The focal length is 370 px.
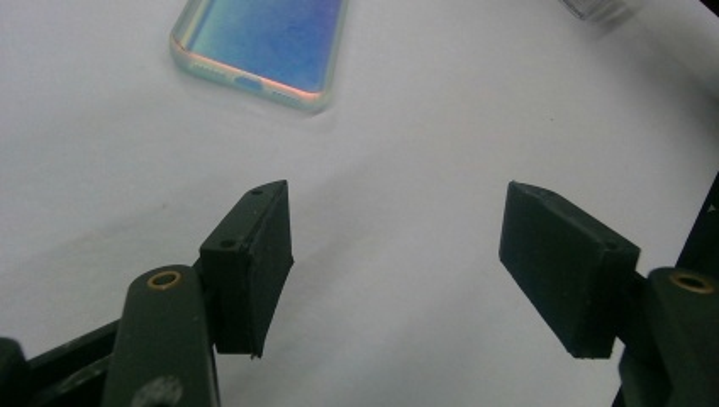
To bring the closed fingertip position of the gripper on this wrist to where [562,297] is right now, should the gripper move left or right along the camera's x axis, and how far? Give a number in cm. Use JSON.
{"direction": "right", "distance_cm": 3.3}

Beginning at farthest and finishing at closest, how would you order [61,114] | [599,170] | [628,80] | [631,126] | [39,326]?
[628,80] → [631,126] → [599,170] → [61,114] → [39,326]

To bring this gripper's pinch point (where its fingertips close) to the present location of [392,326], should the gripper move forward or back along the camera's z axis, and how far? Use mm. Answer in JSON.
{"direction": "forward", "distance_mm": 38}

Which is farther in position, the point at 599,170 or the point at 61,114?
the point at 599,170

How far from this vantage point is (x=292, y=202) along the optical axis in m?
0.157

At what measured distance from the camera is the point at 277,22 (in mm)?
194

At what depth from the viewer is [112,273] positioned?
0.124m

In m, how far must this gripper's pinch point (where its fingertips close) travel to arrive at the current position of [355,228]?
0.052

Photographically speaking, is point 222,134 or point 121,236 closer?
point 121,236

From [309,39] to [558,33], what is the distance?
21.2 centimetres

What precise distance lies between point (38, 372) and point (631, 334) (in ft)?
0.327

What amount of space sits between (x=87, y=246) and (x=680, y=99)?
42.4 cm

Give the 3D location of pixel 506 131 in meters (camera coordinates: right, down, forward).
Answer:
(0.088, -0.044, 0.221)

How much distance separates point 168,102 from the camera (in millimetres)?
156

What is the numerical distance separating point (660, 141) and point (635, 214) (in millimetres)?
87

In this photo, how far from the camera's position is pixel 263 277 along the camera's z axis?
78mm

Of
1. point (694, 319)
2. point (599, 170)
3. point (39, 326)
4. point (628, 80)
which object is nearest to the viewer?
point (694, 319)

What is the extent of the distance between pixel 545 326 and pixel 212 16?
22.2cm

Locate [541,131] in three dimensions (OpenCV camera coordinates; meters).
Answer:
(0.115, -0.046, 0.232)

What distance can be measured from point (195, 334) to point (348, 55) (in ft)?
0.594

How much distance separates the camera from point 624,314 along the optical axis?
70mm

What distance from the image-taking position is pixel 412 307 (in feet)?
0.511

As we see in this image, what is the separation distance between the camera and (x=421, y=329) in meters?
0.153

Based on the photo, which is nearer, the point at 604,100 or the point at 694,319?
the point at 694,319

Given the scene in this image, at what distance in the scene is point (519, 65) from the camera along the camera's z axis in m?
0.253

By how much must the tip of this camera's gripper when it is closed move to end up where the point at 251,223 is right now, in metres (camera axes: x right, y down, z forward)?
(-0.033, 0.002, -0.033)

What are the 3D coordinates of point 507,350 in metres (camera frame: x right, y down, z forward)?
(0.066, 0.065, 0.163)
